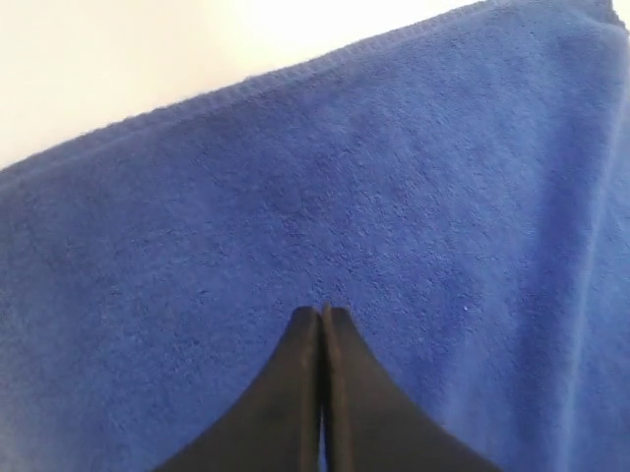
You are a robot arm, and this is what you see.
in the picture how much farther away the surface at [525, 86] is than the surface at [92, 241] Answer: 7.2 cm.
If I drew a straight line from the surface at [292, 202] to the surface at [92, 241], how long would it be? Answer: 6.9 cm.
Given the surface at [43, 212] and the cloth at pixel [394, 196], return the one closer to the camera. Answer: The surface at [43, 212].
